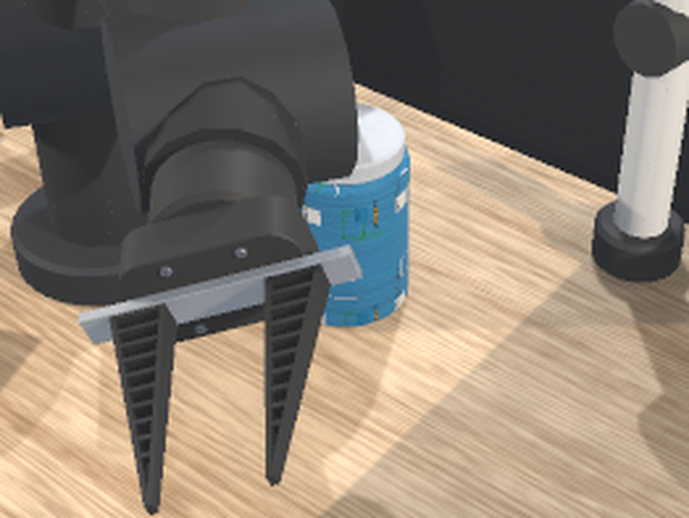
From the viewpoint, the point at (14, 72) is farther than the point at (232, 230) by approximately 0.254 metres.
The scene depth at the point at (335, 301) is 0.881 metres.
Measured from the camera, the point at (164, 32) is 0.623 metres away.
In camera coordinates, the point at (343, 264) has a depth of 0.556 metres.
The direct distance between the point at (335, 301) and the point at (164, 32) works out to 0.303 metres.
In this image, the depth of the point at (385, 243) is roughly 0.859 metres.
